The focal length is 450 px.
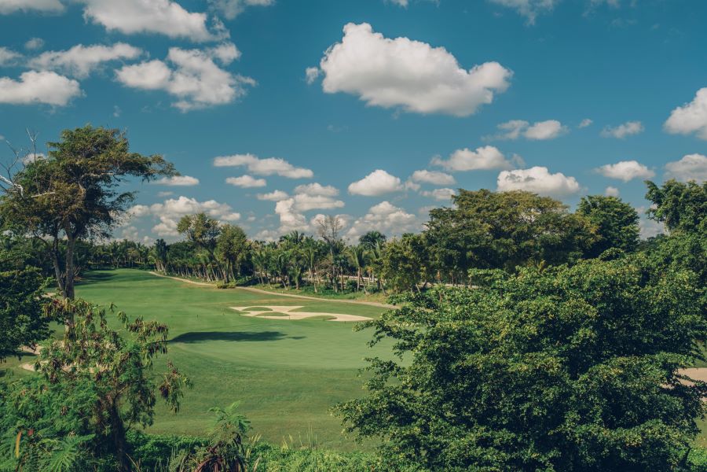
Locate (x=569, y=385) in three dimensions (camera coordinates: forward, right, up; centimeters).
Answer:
(1118, 534, -371)

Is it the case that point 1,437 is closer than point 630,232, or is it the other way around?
point 1,437

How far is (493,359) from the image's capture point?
36.9ft

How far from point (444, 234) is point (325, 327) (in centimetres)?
1949

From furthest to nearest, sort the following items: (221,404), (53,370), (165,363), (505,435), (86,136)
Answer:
(86,136), (165,363), (221,404), (53,370), (505,435)

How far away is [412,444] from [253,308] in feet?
200

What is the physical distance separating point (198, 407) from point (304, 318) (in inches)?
1468

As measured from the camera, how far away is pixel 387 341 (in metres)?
39.3

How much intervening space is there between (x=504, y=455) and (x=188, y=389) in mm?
18979

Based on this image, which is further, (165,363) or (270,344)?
(270,344)

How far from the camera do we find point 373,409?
1295 cm

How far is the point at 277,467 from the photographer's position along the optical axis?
562 inches

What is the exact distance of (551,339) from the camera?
1296 centimetres

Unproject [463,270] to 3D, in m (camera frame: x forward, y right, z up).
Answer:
(59.09, 14.46, -4.48)

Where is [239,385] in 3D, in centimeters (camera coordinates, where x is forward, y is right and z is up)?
(2512, -637, -833)

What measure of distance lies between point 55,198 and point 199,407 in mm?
24780

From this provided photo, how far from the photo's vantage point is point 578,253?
5738 cm

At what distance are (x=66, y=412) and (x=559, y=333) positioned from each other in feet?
45.9

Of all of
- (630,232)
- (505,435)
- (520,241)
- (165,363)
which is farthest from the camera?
(630,232)

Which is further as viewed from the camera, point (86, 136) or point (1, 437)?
point (86, 136)

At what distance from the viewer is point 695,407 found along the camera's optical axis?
13320mm

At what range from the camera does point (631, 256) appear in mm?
20078

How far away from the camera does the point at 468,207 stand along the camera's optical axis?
197 ft
